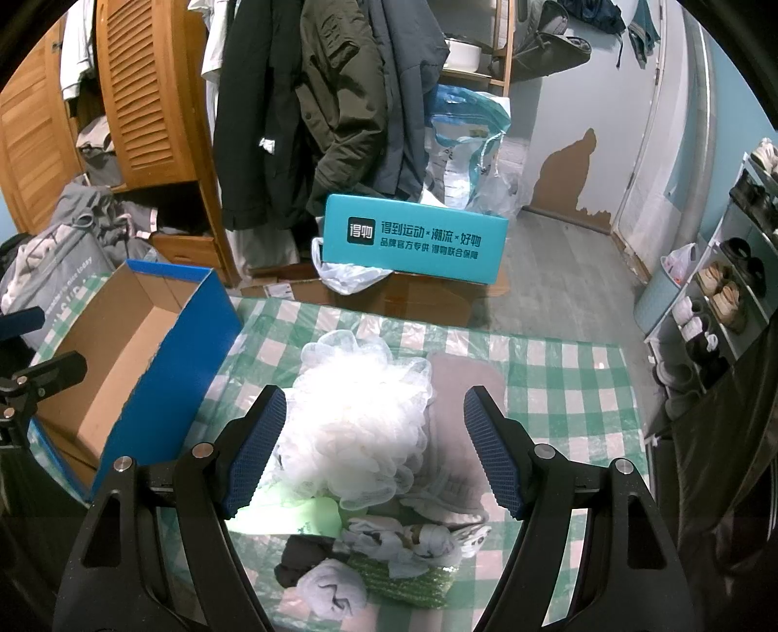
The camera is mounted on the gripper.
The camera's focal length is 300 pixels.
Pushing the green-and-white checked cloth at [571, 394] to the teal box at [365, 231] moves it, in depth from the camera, farther
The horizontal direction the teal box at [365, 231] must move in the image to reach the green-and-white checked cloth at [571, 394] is right.
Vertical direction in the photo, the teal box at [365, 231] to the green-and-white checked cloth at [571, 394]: down.
